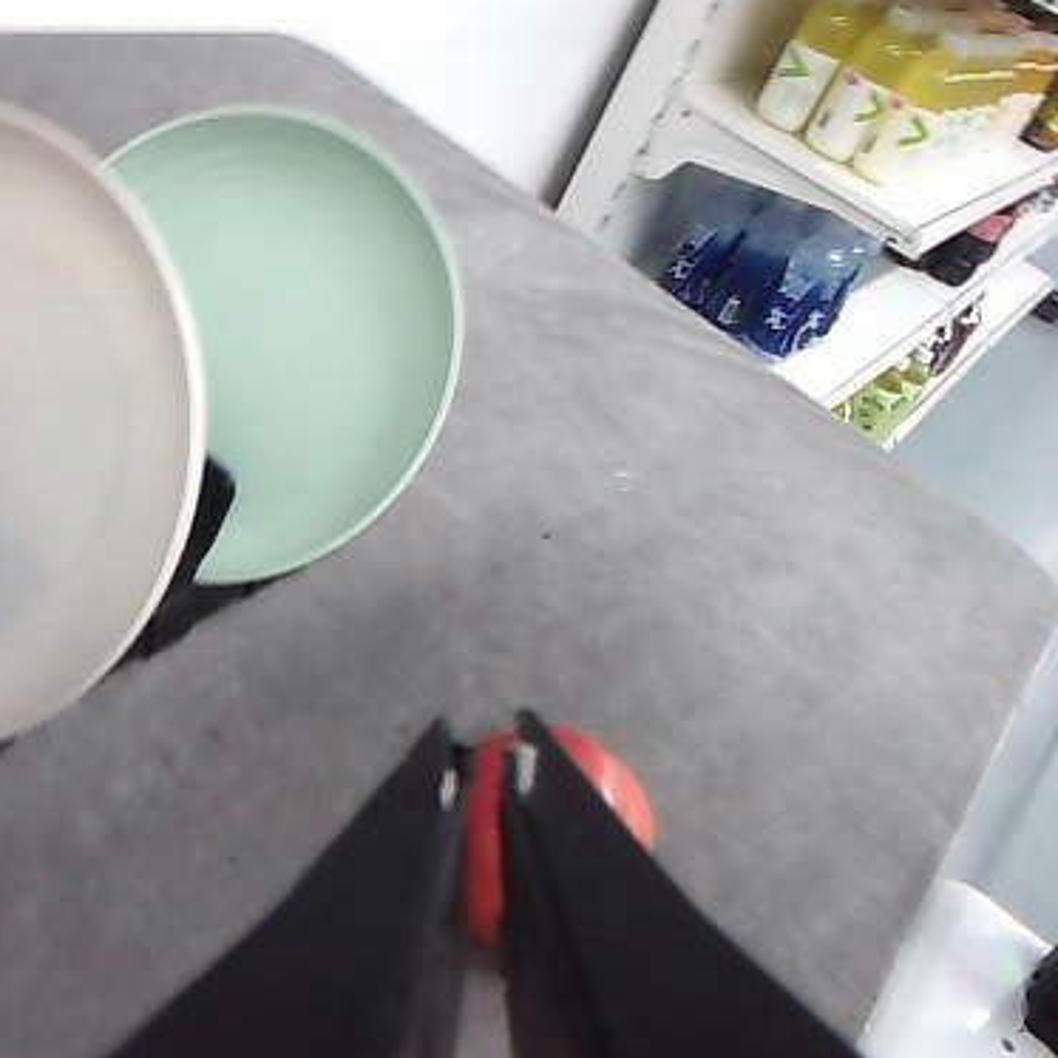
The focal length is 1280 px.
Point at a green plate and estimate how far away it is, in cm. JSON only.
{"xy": [310, 251], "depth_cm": 57.0}
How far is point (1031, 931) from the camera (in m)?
0.604
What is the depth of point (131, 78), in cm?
95.6
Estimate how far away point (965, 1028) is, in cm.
54.1
